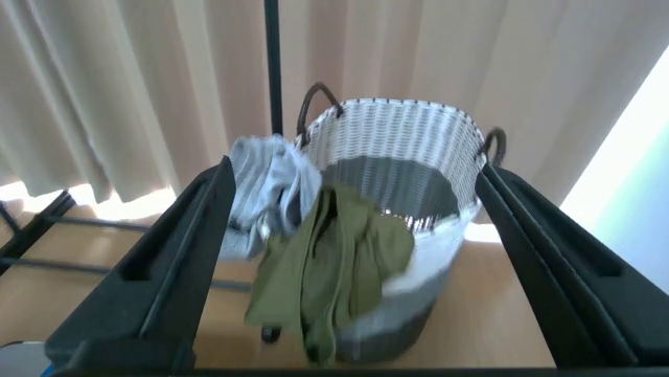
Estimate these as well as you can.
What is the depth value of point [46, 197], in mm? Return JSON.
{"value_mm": 1014}
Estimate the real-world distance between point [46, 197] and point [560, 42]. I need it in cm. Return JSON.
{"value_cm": 146.4}
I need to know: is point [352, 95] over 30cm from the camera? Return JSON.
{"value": true}
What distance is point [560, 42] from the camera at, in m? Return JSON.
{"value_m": 0.786}
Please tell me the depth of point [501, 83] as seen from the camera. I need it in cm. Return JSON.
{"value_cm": 84.7}
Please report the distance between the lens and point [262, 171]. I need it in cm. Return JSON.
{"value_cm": 45.4}
